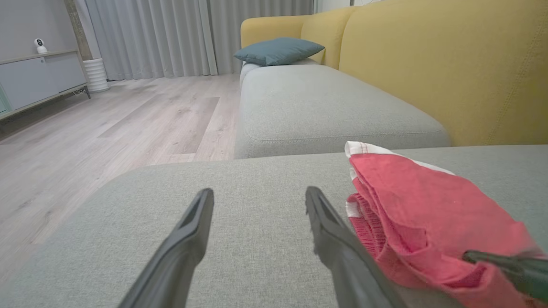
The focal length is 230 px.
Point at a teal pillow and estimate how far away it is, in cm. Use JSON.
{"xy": [280, 51], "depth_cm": 151.0}
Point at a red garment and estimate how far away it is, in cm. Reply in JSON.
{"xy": [428, 219], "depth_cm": 17.6}
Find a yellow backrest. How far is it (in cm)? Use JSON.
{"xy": [458, 50], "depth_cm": 58.8}
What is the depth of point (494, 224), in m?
0.183
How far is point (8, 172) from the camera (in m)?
1.171
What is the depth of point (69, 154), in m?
1.334
